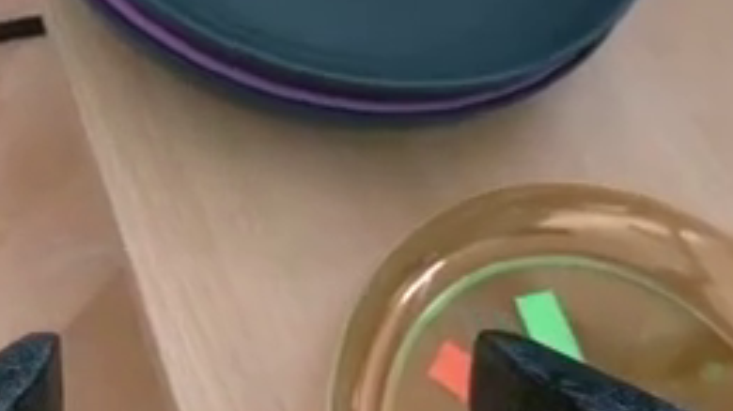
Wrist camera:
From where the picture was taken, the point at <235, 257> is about 9.9 inches away.
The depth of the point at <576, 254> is 11.1 inches.
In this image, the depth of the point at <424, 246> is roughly 10.2 inches.
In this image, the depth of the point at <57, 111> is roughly 16.6 inches.
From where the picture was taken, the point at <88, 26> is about 10.7 inches away.
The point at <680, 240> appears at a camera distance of 11.3 inches.
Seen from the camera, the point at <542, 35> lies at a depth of 11.1 inches.
